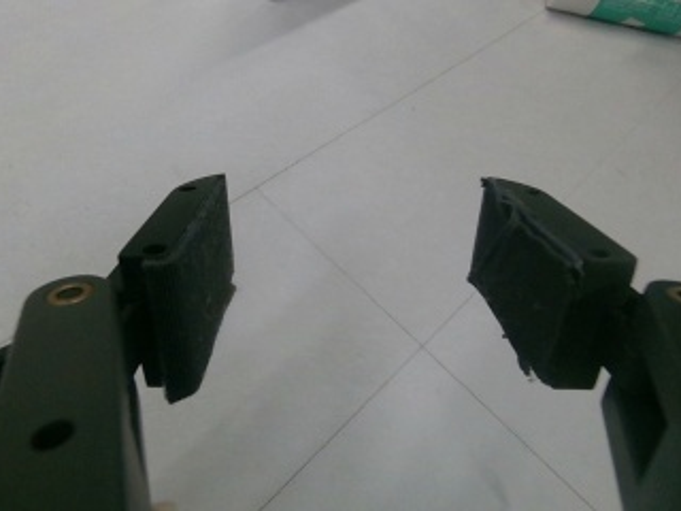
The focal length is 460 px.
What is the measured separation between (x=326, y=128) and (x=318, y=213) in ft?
0.16

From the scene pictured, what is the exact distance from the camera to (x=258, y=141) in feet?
0.67

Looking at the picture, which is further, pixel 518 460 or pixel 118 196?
pixel 118 196

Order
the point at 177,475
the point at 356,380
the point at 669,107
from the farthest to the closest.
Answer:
the point at 669,107, the point at 356,380, the point at 177,475

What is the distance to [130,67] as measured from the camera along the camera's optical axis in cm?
21.8

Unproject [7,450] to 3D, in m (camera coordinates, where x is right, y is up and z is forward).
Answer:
(-0.037, -0.021, 0.049)

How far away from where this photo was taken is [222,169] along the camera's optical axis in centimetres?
19.4

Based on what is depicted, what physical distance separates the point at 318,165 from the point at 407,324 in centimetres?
8.0

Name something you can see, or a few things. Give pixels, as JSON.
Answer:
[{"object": "glue stick", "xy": [635, 11]}]

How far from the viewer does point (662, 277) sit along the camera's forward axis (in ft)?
0.64

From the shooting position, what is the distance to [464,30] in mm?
273

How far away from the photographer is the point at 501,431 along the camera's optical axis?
15.2 cm

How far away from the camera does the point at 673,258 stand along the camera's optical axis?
201 mm

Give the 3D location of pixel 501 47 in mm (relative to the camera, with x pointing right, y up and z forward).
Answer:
(92, 120, 268)

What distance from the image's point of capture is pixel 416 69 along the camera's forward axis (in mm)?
246

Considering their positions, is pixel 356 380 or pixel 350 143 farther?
pixel 350 143

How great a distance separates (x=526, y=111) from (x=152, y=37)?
19.6 cm

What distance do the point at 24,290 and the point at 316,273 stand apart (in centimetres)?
10.1
